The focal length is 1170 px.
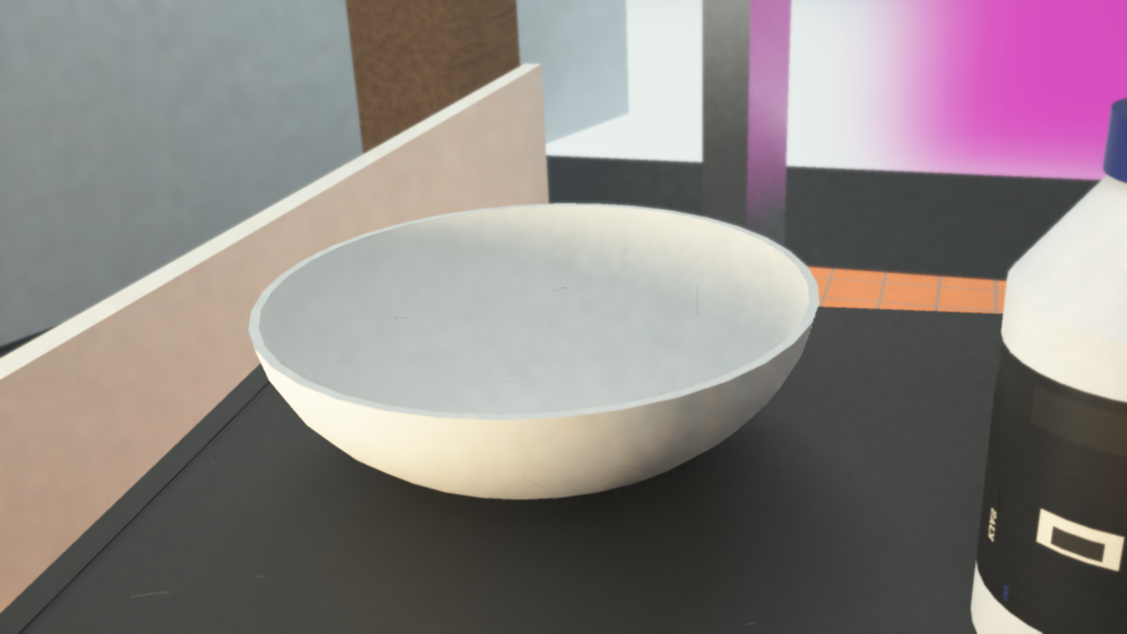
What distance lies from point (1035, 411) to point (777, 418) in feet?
0.480

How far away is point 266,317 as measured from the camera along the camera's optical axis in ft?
1.208

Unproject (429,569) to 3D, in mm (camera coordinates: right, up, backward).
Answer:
(-37, -69, -321)

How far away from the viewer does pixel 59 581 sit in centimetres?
32.3

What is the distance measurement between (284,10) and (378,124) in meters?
1.381

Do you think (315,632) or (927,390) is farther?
(927,390)

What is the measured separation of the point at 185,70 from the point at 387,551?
3.665 metres

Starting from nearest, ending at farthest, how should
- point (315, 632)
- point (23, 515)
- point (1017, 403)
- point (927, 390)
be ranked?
point (1017, 403), point (315, 632), point (927, 390), point (23, 515)

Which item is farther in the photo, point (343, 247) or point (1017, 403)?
point (343, 247)

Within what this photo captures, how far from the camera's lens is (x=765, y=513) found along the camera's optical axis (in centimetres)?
33.9

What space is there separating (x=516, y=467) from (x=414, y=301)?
0.480 ft

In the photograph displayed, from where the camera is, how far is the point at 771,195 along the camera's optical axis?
11.472 ft

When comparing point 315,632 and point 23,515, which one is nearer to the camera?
point 315,632

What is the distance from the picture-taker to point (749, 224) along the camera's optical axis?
3.169m

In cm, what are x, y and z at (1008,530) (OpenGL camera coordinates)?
(10.1, -4.8, -26.5)

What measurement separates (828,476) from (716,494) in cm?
3.6

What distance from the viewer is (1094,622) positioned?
252 mm

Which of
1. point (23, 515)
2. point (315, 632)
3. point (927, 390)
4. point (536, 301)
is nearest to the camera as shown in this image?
point (315, 632)

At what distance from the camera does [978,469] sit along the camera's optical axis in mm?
356

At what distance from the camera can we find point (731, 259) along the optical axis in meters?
0.417

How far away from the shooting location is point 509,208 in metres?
0.450

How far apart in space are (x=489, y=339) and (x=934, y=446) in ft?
0.534

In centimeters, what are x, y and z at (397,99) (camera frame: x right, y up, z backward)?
(-39.3, 51.4, -277.0)
